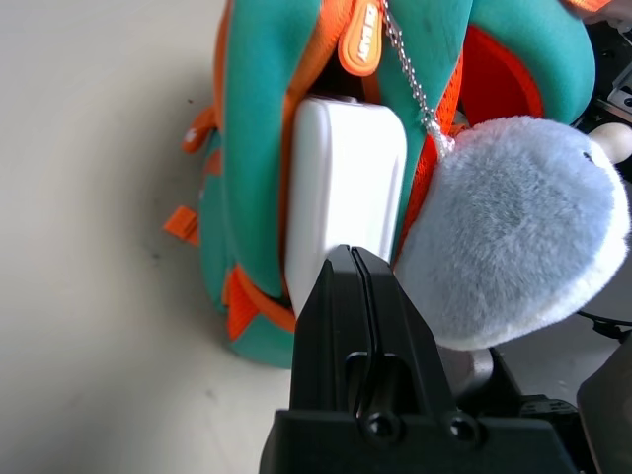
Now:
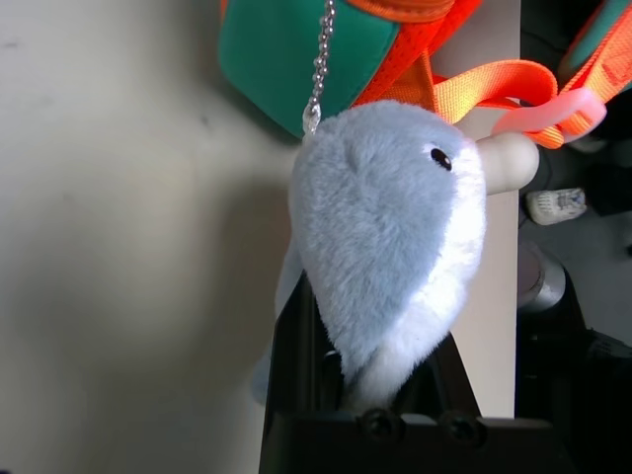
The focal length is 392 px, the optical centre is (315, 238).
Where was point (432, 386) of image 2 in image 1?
on the gripper
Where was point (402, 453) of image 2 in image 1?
on the gripper
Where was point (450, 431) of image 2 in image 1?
on the gripper
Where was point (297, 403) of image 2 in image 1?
on the gripper
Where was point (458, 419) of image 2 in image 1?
on the gripper
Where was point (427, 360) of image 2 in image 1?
on the gripper
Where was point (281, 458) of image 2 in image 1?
on the gripper
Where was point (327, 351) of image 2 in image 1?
on the gripper
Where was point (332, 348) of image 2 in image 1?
on the gripper
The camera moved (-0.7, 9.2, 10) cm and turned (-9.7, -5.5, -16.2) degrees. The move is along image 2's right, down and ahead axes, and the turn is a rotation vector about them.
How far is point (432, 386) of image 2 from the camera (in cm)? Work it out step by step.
In image 1: it moves with the camera, so can't triangulate
Estimated depth ≈ 8.4 cm
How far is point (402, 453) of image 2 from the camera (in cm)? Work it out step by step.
In image 1: it moves with the camera, so can't triangulate
Estimated depth ≈ 5.8 cm
